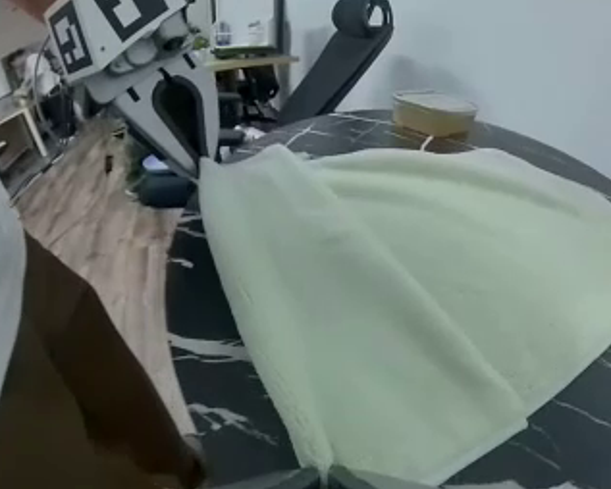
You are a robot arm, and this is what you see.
From the camera's point of view, is pixel 265,139 more than 65 cm away?
No
Tell me the distance from the camera to pixel 486,387. Use cm.
12.8
distance from camera to pixel 232,445? Use cm.
11.5
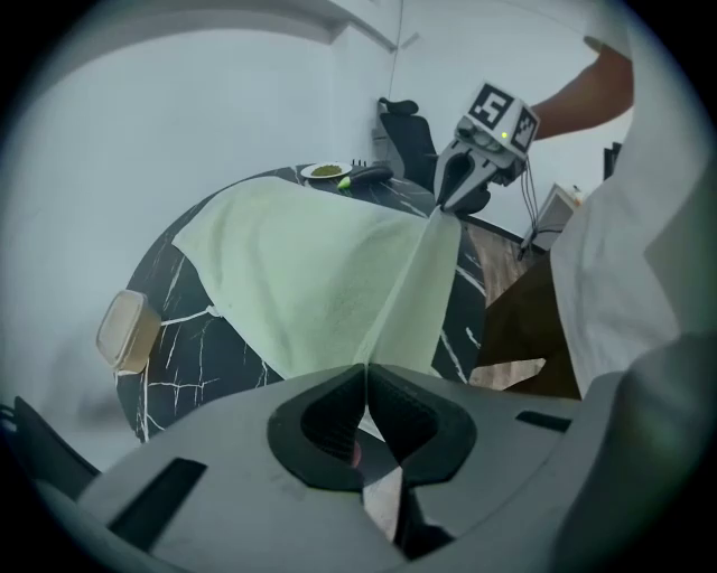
From the camera's point of view, is pixel 255,350 more than 10 cm away?
Yes
Tell me the distance from the camera to the towel seen at 304,269. Use cm.
21.5
distance from camera to pixel 236,235? Use cm.
25.6
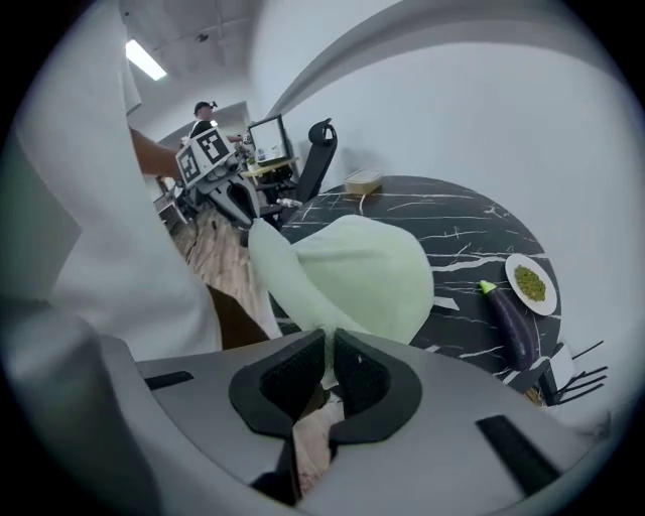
From the camera's point of view, is pixel 306,238 more than 16 cm away?
Yes
Tell me the distance from the camera to pixel 268,168. Use cm.
146.1
distance from camera to pixel 233,158? Use cm.
23.0
